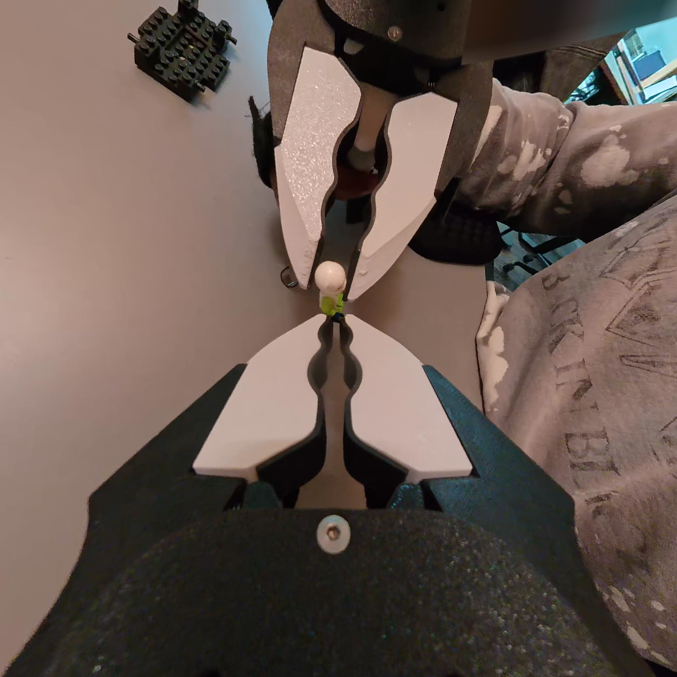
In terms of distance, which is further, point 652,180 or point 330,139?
point 652,180

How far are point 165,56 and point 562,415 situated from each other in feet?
1.264

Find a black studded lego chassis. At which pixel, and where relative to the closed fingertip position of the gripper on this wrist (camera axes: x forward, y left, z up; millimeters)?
(183, 51), offset (51, 105, 187)

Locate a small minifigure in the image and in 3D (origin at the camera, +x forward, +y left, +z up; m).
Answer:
[329,289], at (0.118, 0.004, 0.020)

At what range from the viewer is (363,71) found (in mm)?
125

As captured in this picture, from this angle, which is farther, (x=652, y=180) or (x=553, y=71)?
(x=553, y=71)

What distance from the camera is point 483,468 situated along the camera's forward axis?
0.211ft

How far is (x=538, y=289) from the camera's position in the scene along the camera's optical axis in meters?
0.296

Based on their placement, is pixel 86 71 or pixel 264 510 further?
pixel 86 71

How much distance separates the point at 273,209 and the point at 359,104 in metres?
0.108

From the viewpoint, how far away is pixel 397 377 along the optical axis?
3.54 inches

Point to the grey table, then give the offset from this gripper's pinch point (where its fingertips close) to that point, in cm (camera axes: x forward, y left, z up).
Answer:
(110, 293), offset (-0.1, 11.3, 1.3)

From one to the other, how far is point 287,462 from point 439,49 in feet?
0.530

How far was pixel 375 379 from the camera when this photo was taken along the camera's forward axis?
0.089 metres

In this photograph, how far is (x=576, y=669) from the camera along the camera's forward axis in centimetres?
3.7

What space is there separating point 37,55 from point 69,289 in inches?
5.19

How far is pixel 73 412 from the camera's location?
0.125 metres

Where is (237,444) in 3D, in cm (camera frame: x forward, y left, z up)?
(6.8, 2.4, -2.5)

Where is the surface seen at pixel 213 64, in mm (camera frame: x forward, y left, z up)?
(204, 90, 197)

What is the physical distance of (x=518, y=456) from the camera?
0.220ft
